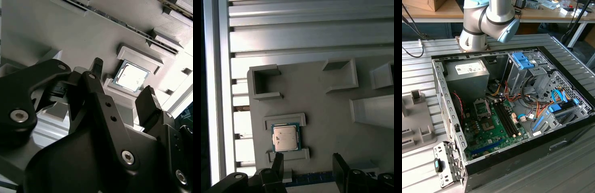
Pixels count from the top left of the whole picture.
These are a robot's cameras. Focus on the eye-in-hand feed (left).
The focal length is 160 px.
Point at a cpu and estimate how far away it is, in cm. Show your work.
Position in the image: (131, 76)
Endpoints: (118, 71), (142, 83)
Size in the image = √((142 - 118)² + (83 - 71)²) = 27 px
True size ≈ 3.7 cm
Distance from the camera = focal length × true size / size in the image = 160 × 3.7 / 27 = 21.9 cm
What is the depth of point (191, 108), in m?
1.247
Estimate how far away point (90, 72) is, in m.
0.119
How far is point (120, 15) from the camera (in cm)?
17.8
